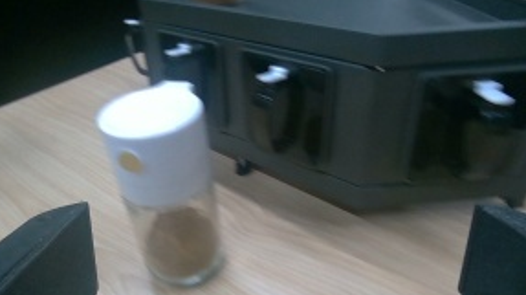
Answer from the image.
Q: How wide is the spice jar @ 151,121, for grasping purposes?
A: 55mm
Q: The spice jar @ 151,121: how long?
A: 140mm
